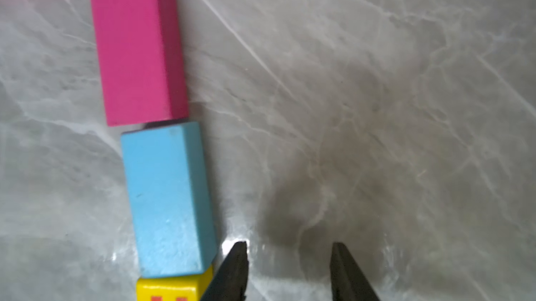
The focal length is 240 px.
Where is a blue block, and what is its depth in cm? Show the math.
Pixel: (164, 151)
Opposite edges: (159, 128), (181, 275)
Size in pixels = sqrt((181 - 159)^2 + (275 - 128)^2) = 149 px
Physical size: about 5.8 cm
Depth = focal length * physical size / size in pixels = 240 * 5.8 / 149 = 9.3 cm
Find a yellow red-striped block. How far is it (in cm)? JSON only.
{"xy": [168, 297], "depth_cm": 10.1}
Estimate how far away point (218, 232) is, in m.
0.113
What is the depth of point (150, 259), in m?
0.101
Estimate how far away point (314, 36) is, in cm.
10.4
